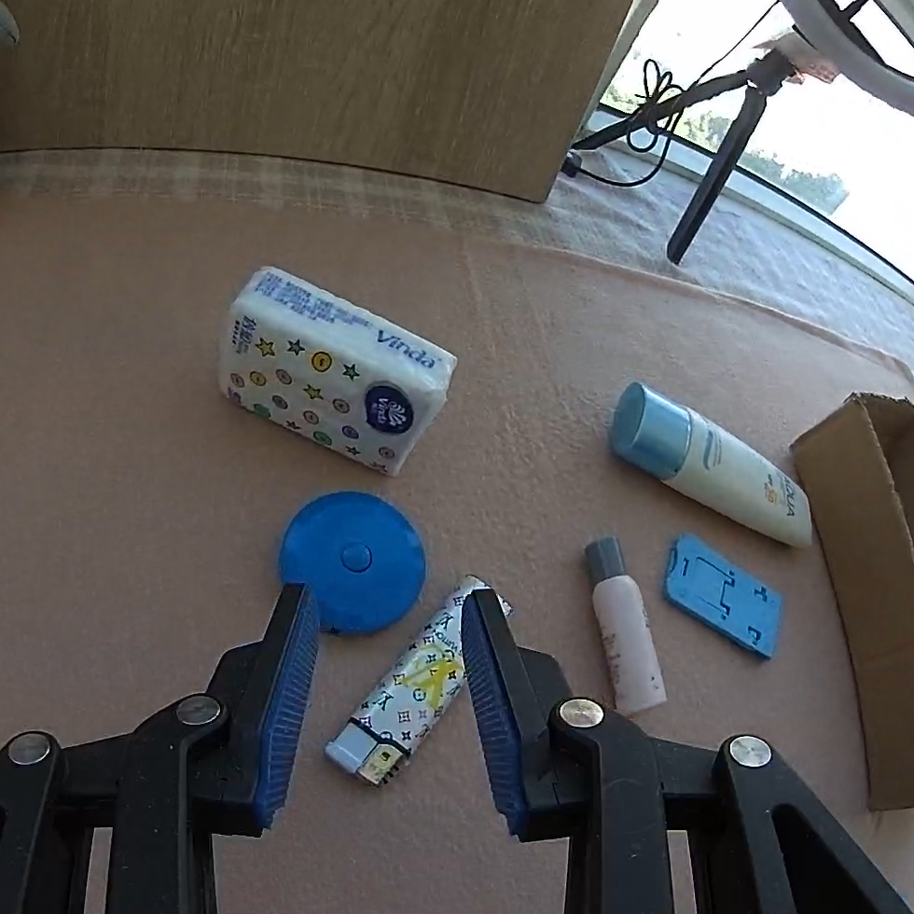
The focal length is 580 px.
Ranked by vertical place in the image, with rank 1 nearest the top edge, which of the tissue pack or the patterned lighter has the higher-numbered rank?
The patterned lighter.
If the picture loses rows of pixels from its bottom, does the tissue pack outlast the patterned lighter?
Yes.
